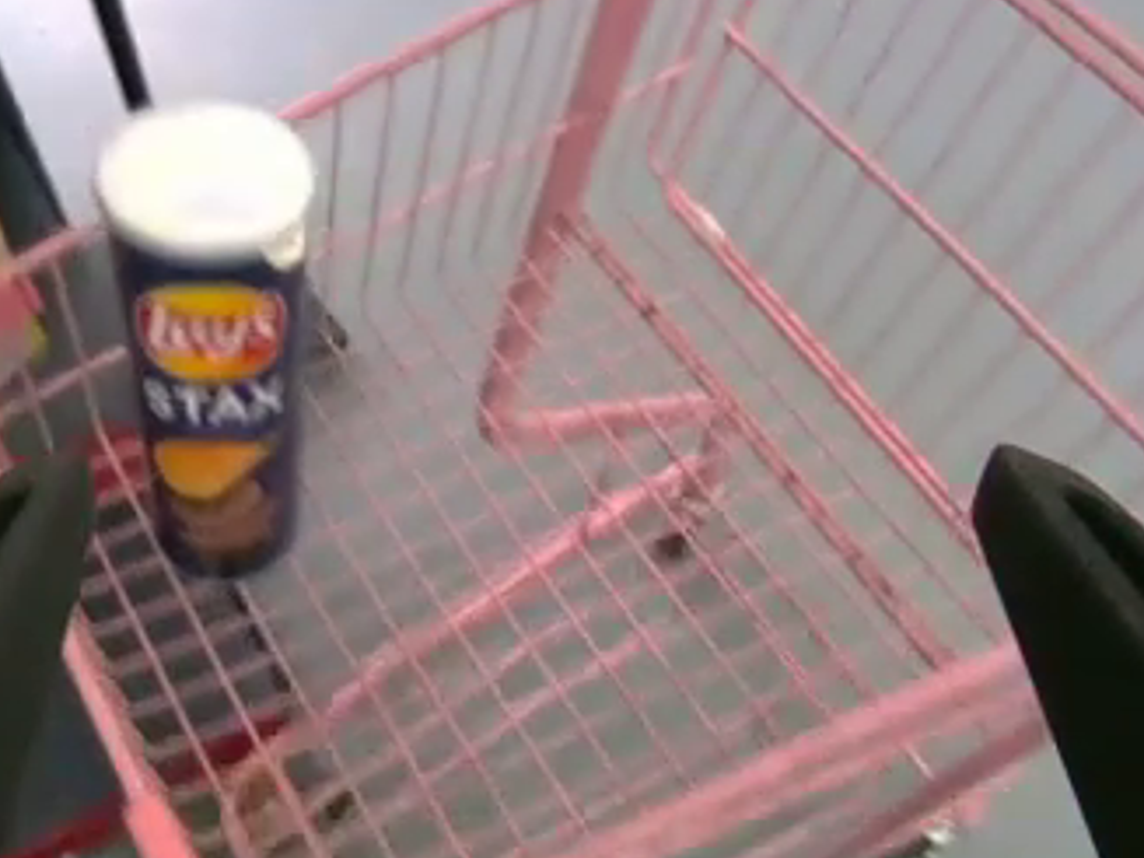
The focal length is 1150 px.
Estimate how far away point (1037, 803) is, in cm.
107.4
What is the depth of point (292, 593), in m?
1.152
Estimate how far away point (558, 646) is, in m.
1.120
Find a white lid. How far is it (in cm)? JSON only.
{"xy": [208, 180], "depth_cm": 34.7}
